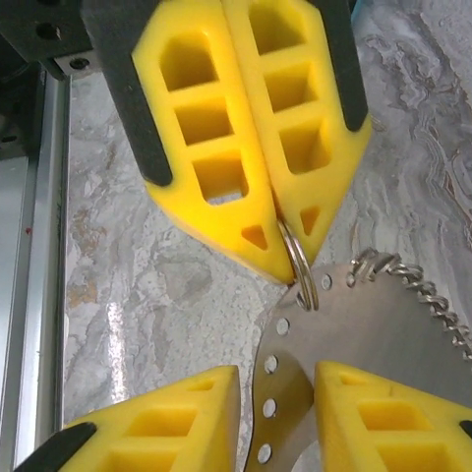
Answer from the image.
The thin metal plate at <374, 326> is located 3.5 cm from the end effector's fingertips.
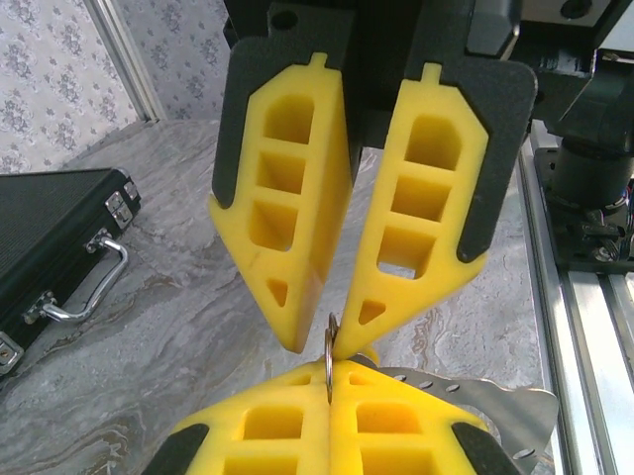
The black case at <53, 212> is located 44.0 cm from the end effector's fingertips.
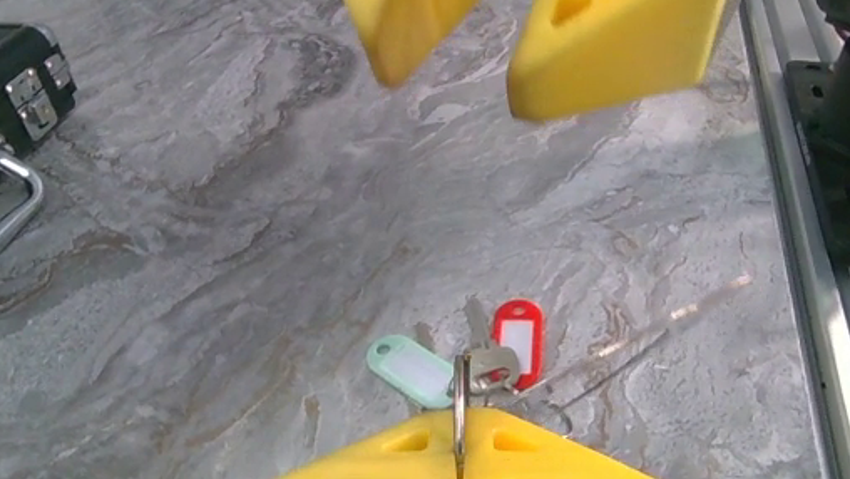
The red tag is located 21.2 cm from the end effector's fingertips.
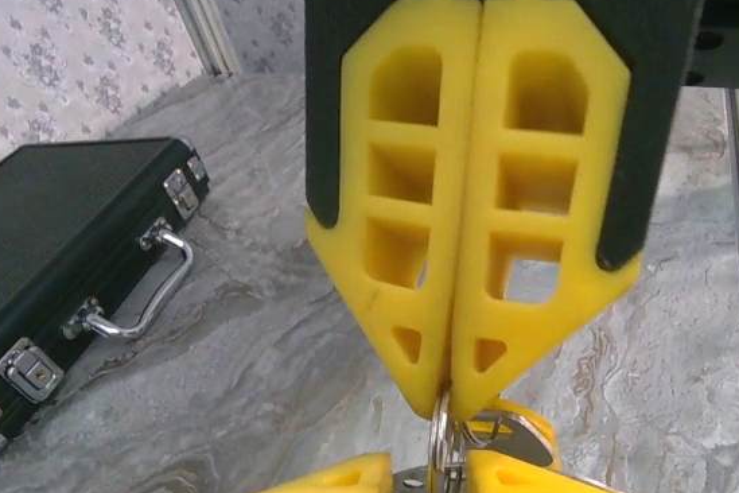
The black case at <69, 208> is located 44.0 cm from the end effector's fingertips.
